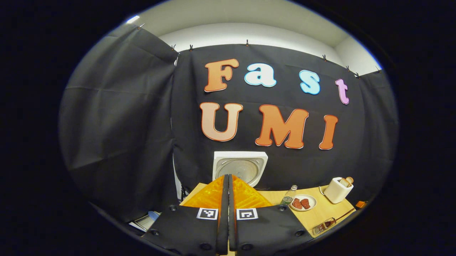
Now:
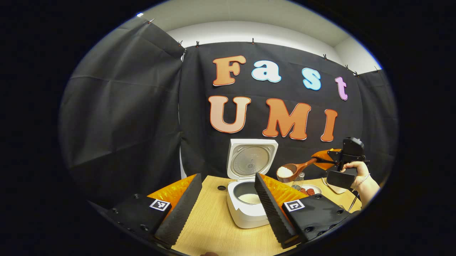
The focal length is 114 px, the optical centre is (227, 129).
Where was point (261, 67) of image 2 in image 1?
[255, 70]
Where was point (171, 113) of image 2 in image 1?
[163, 120]
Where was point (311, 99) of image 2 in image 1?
[309, 104]
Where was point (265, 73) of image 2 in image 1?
[259, 77]
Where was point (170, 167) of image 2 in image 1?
[163, 173]
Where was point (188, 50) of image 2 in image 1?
[182, 54]
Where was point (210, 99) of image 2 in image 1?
[201, 105]
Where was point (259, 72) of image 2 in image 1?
[253, 76]
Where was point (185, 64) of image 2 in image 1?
[178, 69]
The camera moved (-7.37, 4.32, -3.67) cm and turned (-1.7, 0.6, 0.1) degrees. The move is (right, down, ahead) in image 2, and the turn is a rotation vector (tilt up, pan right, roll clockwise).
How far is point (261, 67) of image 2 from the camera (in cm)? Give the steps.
Match in image 1: (255, 70)
Lens distortion: too large to triangulate
Depth by eye: about 77.0 cm
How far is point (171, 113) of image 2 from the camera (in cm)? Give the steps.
Match in image 1: (163, 120)
Lens distortion: too large to triangulate
Depth by eye: about 87.2 cm
